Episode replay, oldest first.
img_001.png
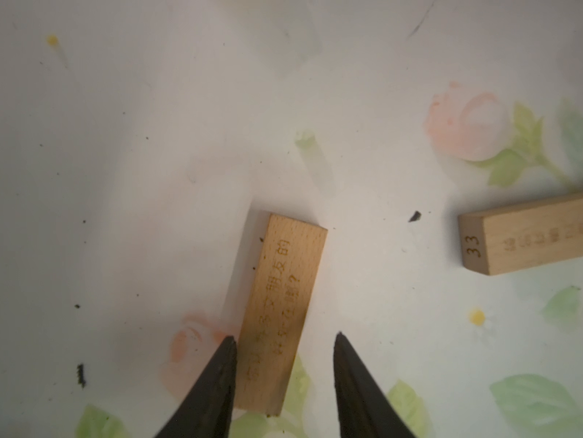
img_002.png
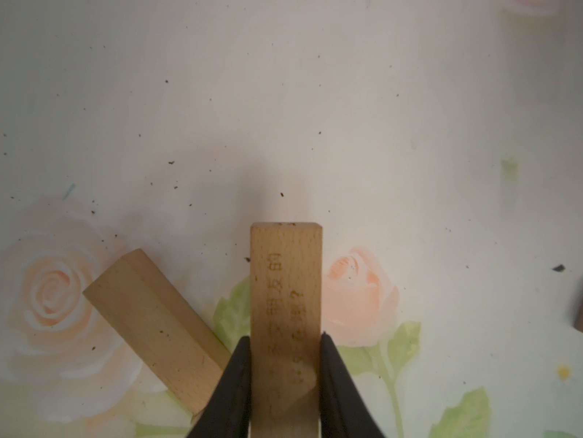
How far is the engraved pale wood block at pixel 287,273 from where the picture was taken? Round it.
~3 inches
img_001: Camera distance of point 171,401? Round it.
~4 inches
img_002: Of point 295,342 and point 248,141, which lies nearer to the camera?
Point 295,342
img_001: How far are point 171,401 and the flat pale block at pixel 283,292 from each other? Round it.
~3 inches
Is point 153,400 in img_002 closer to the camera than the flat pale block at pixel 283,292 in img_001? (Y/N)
N
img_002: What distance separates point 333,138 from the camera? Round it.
~5 inches
